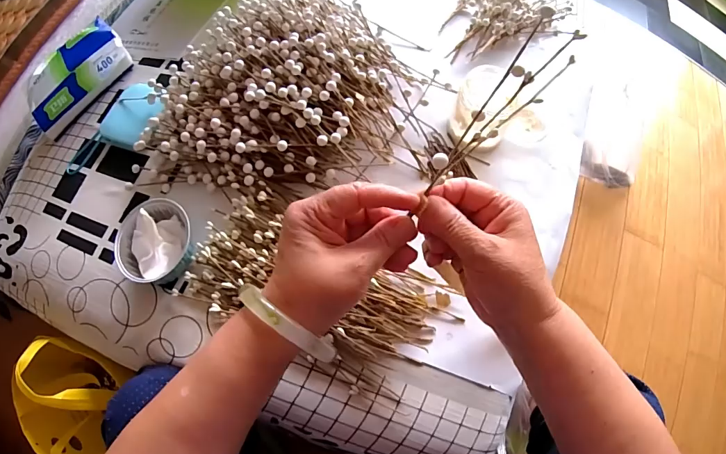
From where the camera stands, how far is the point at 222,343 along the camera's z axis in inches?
10.09

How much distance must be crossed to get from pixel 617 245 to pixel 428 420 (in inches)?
29.18

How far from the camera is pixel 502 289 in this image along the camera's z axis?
0.858 ft

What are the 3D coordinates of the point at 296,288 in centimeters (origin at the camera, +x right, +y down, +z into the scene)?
(-4.0, 3.6, 25.5)

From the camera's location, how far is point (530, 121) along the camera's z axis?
0.479 m

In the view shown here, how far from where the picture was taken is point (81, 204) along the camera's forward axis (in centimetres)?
42.3

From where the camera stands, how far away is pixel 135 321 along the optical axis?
1.238 ft

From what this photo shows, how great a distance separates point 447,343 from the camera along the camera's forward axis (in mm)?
377

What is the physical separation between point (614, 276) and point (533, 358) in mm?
709

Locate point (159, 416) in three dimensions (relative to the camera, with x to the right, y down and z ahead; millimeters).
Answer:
(-136, 116, 234)

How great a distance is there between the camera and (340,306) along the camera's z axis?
260 millimetres

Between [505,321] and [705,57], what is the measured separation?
5.826 ft

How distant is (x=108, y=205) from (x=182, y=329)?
0.175 meters

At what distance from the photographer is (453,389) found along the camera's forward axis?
1.190ft

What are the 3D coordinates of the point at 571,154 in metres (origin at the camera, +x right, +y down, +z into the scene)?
(0.250, -0.096, 0.475)

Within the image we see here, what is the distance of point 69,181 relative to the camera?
436 millimetres

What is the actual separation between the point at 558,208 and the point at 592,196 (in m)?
0.561

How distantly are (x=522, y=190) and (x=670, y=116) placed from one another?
0.997 metres
